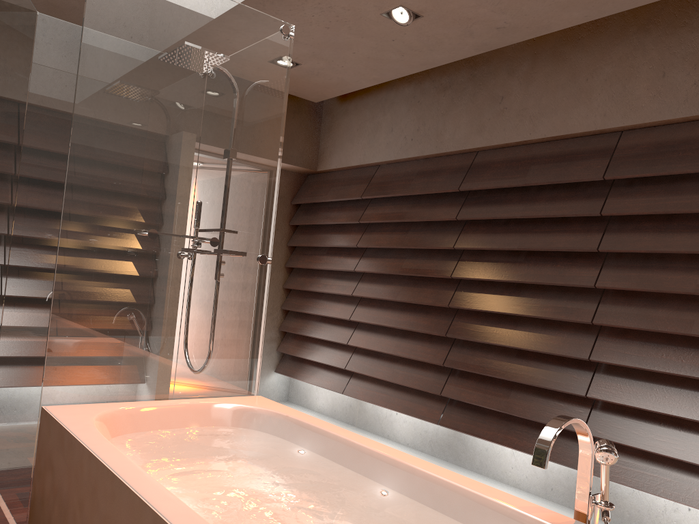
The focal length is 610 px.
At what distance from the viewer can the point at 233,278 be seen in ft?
8.65

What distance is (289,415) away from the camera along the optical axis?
2378 mm

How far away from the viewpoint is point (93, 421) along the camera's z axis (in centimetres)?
202

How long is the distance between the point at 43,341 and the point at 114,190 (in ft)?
3.69

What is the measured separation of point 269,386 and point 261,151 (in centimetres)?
313

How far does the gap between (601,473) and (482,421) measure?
222 cm

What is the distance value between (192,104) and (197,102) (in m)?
0.02

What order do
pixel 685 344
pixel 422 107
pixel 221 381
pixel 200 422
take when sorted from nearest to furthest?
pixel 200 422 < pixel 221 381 < pixel 685 344 < pixel 422 107

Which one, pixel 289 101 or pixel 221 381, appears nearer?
pixel 221 381

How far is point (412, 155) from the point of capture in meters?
4.40

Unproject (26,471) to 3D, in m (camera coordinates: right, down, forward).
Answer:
(-1.54, 1.00, 2.88)

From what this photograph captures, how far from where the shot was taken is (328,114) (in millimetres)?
5260

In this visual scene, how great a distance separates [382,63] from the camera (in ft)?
13.0

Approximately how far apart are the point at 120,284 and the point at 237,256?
0.52m

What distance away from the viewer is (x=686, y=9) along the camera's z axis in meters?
2.99

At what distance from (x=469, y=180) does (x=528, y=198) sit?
461 millimetres

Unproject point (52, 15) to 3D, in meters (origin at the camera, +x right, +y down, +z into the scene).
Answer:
(-1.82, -1.51, 3.70)

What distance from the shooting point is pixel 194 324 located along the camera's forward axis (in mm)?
2529

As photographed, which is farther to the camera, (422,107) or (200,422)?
(422,107)

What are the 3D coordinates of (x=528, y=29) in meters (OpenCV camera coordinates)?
(0.97, -1.26, 3.28)

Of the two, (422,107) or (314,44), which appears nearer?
(314,44)

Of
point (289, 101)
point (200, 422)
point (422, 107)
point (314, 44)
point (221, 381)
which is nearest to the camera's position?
point (200, 422)

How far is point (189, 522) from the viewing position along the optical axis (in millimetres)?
1278
